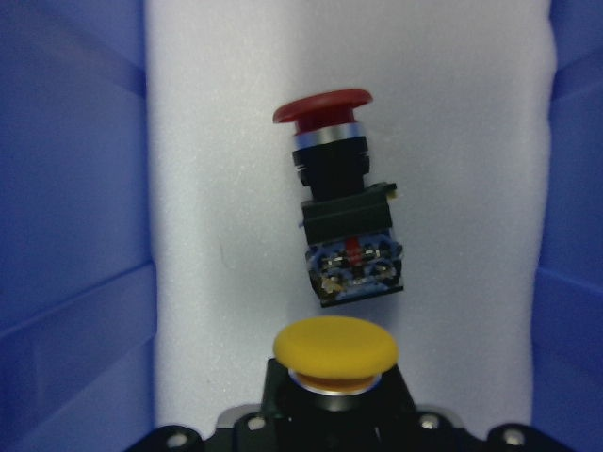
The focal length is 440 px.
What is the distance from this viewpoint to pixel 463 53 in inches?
7.23

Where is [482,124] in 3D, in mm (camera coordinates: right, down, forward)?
(76, -44, 186)

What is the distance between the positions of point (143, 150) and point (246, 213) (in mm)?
51

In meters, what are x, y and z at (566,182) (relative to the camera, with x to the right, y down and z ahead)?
(0.105, -0.018, 0.174)

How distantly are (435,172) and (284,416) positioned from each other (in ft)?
0.39

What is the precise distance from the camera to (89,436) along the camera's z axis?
14.6 centimetres

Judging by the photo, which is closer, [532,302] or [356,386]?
[356,386]

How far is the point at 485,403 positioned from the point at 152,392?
152 mm

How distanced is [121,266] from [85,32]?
0.08 meters

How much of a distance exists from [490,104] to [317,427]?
0.15 m

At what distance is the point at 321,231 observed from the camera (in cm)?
16.2

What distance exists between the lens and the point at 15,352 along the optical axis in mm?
110

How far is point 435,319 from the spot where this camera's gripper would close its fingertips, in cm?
6.1

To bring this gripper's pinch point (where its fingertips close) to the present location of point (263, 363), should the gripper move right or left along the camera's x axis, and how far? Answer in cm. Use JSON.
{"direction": "left", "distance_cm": 3.1}

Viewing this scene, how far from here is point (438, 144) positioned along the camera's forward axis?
18.8 cm

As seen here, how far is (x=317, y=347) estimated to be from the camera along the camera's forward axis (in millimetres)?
140

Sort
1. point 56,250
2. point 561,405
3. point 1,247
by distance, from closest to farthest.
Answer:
point 1,247
point 56,250
point 561,405

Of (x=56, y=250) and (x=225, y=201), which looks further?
(x=225, y=201)

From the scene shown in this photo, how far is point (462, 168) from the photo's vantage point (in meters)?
0.19

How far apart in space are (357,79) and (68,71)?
11.0 cm

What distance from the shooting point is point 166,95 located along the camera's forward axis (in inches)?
7.38

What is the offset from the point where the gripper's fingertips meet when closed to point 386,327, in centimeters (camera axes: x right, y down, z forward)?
(2.5, -1.3, 3.6)

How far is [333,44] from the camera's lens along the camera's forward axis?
0.18m

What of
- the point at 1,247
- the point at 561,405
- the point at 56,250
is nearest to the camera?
the point at 1,247

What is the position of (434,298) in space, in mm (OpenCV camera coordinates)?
(58, 31, 195)

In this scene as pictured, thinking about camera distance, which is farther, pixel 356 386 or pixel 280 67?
pixel 280 67

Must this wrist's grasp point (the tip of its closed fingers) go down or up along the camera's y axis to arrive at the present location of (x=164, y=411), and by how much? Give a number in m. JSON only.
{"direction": "down", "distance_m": 0.027}
